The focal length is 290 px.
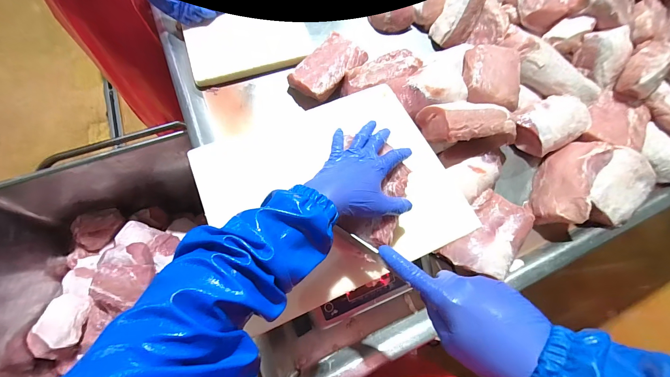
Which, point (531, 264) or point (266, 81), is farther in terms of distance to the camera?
point (266, 81)

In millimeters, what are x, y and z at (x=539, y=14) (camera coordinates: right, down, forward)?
(484, -411, 678)

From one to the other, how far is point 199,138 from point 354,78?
0.361 metres

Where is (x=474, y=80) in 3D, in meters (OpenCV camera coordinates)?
(0.292, -0.227, 0.602)

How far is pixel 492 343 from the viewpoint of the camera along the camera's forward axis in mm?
242

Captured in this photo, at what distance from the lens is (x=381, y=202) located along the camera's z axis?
35.0cm

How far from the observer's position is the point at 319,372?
1.509ft

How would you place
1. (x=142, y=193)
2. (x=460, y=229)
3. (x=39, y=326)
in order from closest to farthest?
(x=460, y=229) → (x=39, y=326) → (x=142, y=193)

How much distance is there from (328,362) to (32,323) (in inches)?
32.28

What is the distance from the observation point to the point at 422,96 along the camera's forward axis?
1.914 ft

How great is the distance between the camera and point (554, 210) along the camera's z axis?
21.54 inches

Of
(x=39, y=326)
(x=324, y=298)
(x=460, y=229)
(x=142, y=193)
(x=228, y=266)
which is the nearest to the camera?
(x=228, y=266)

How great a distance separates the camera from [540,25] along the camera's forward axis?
0.700m

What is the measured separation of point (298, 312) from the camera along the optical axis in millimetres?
377

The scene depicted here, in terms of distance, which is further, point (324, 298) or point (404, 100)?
point (404, 100)

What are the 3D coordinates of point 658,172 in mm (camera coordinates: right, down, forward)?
(687, -35, 610)

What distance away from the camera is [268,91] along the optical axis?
693mm

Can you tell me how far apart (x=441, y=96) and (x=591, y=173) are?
0.318m

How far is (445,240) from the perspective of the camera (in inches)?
16.95

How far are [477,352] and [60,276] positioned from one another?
3.804 ft

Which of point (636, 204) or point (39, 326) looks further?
point (39, 326)

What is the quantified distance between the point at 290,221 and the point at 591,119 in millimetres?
744

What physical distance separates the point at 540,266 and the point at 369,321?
1.089 ft
